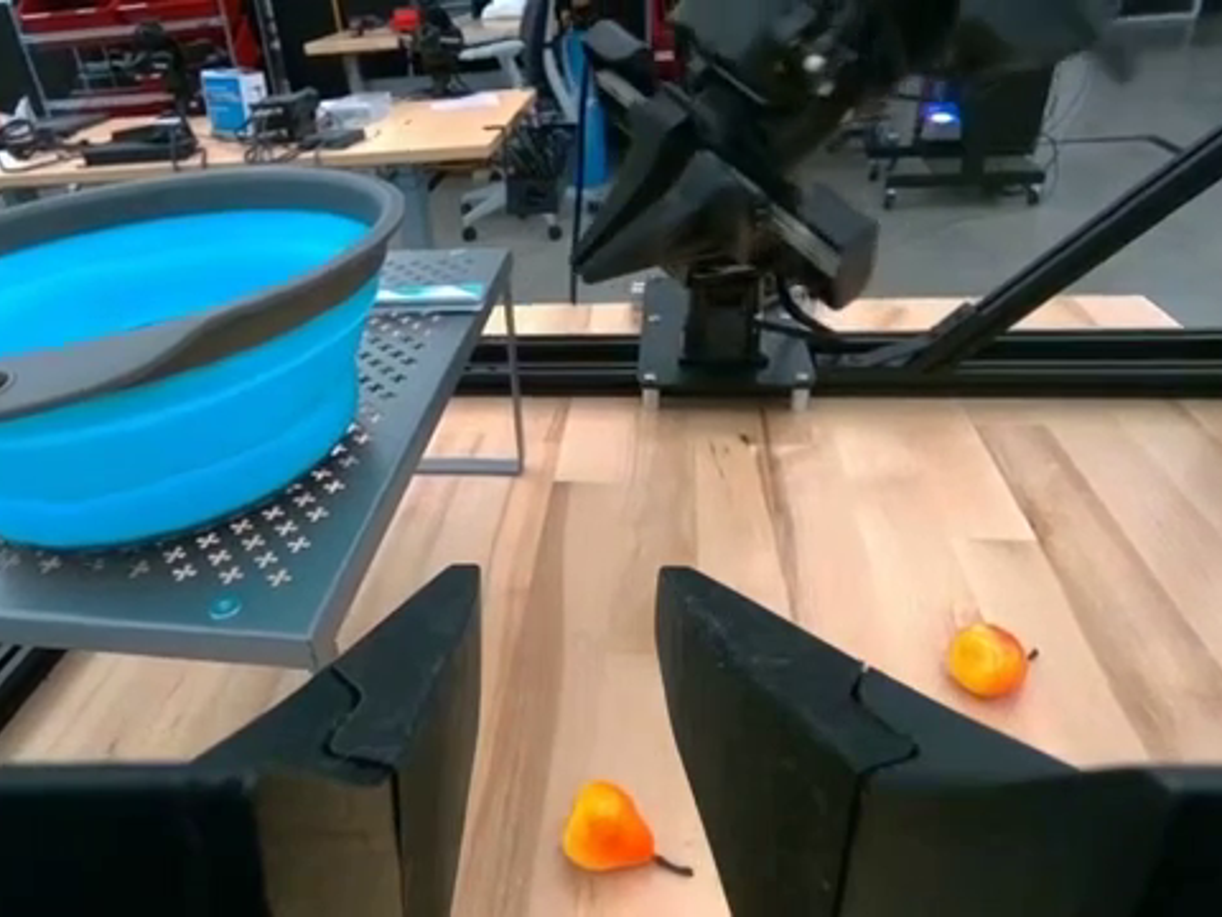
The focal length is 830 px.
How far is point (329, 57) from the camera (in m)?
3.924
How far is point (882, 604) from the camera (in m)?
0.426
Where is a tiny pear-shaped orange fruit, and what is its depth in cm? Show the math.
Location: (607, 831)
Edges: (609, 783), (609, 869)
Apparent span = 869 - 783 = 86 px
Real span ≈ 3.1 cm
Distance = focal length × real span / apparent span = 830 × 3.1 / 86 = 29.9 cm
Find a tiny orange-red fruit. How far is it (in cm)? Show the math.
Location: (986, 650)
Edges: (972, 690), (1003, 629)
Apparent span = √((1003 - 972)² + (690 - 629)²) = 68 px
Real span ≈ 3.1 cm
Distance = focal length × real span / apparent span = 830 × 3.1 / 68 = 37.8 cm
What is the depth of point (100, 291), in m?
0.346
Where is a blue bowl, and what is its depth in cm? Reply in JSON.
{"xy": [103, 370], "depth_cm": 18.3}
